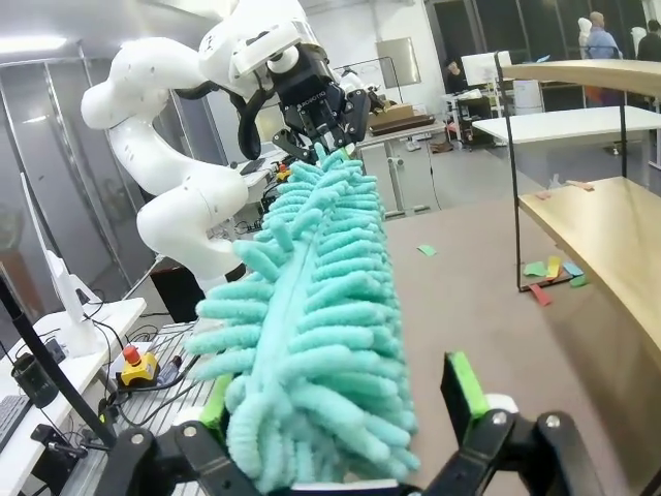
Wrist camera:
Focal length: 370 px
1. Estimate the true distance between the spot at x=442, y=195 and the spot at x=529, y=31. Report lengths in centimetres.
Around 555.8cm
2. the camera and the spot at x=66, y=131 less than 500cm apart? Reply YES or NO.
YES
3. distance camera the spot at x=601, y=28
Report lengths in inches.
Around 122.4in
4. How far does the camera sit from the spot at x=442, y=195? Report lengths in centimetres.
Around 349.8cm
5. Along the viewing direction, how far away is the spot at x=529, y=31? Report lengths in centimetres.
Around 587.4cm
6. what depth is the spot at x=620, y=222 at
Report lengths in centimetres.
Around 33.7cm
